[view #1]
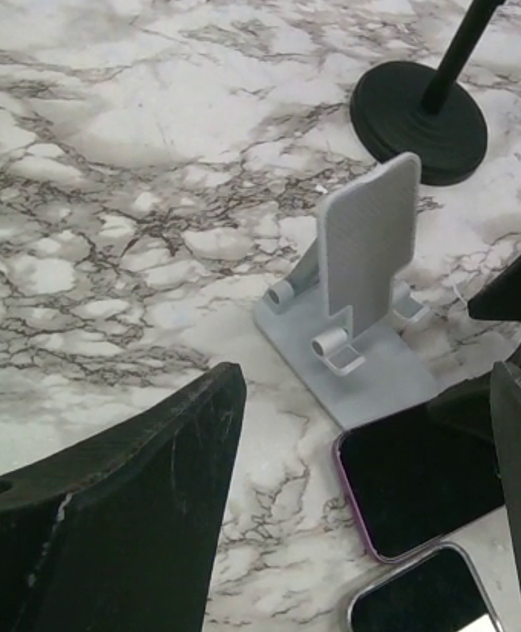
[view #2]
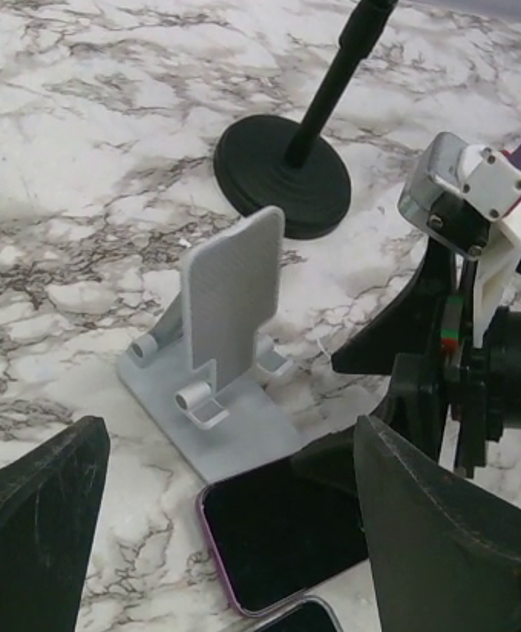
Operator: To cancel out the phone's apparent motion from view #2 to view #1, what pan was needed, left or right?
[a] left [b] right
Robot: [b]
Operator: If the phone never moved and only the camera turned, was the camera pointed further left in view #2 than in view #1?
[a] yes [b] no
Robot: [b]
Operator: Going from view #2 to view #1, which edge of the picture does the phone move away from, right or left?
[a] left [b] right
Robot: [a]
